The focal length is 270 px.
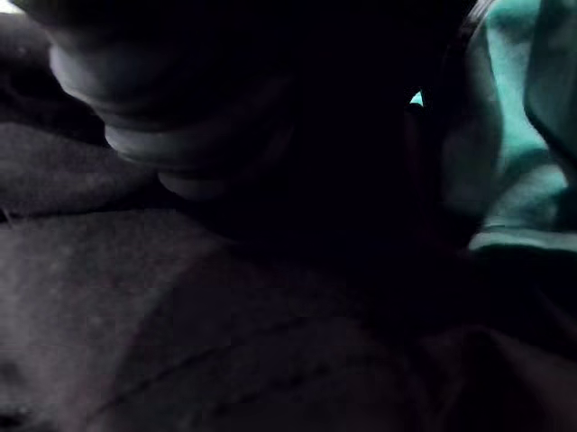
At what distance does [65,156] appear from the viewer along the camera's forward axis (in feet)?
0.203

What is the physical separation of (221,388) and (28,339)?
4.3 centimetres

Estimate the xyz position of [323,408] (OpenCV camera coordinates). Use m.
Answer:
(0.006, 0.025, 0.036)

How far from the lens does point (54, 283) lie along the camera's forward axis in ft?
0.207

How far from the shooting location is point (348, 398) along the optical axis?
3.7 cm

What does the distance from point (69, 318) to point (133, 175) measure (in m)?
0.033

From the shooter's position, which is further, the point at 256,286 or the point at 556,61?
the point at 556,61

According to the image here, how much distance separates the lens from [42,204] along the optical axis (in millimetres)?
61

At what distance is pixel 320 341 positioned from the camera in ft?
0.142

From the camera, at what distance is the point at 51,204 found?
0.061m

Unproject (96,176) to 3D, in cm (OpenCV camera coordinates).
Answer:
(-4.2, -1.1, 6.1)

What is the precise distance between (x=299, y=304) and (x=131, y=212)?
1.73 inches

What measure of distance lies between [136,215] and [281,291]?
1.50 inches

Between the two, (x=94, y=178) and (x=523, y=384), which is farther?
(x=94, y=178)

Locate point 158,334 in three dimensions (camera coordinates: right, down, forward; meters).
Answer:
(-0.021, 0.019, 0.046)

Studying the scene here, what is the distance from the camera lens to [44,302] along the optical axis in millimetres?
61

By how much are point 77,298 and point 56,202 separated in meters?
0.022

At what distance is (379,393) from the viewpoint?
1.48 inches

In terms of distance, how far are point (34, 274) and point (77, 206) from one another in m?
0.020

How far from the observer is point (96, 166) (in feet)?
0.201

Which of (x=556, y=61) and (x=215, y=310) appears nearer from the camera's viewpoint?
(x=215, y=310)
